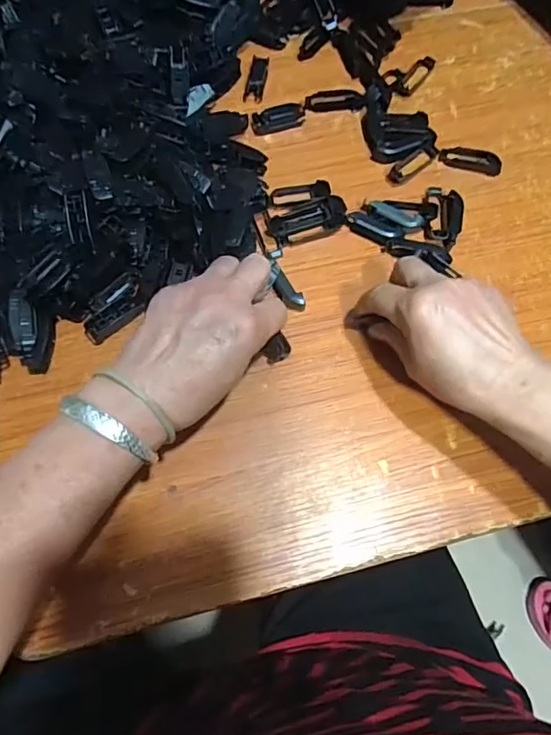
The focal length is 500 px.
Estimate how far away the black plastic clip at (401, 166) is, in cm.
46.3
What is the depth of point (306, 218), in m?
0.43
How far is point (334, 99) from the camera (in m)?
0.48
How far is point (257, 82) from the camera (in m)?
0.48
